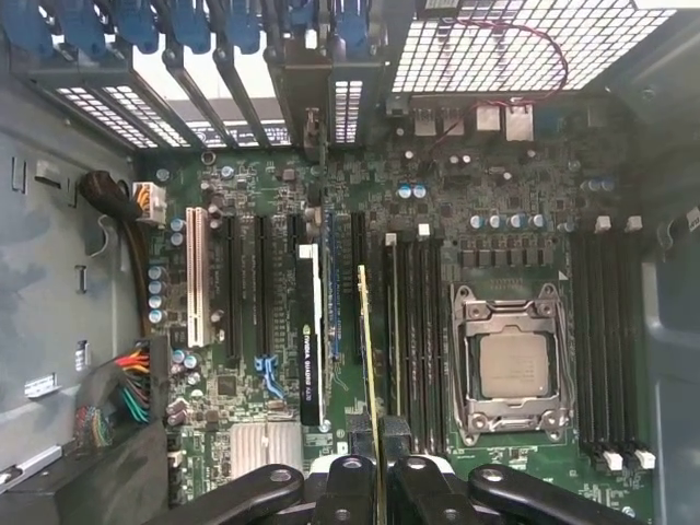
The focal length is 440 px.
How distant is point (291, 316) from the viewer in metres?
0.277

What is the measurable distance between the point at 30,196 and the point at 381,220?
0.186 metres

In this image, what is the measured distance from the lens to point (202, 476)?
27.4 cm

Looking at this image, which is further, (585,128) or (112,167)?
(585,128)

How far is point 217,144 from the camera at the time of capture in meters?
0.269

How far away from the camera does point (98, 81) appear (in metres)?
0.180

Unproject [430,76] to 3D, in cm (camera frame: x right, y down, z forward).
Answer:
(4.4, -10.3, 23.0)

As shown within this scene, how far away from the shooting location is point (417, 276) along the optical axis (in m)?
0.279

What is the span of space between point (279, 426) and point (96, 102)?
203 millimetres

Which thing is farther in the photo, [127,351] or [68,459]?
[127,351]

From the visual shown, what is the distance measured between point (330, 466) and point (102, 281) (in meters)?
0.185

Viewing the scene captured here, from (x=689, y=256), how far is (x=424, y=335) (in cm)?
16.0

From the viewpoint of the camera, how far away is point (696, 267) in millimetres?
246

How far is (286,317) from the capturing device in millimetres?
276

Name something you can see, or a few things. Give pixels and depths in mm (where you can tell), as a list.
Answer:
- ram stick (366,339)
- motherboard (491,208): 284 mm

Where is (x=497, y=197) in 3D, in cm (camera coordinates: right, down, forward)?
(9.8, -4.7, 28.5)

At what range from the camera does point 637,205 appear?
286 mm

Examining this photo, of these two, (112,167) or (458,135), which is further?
(458,135)
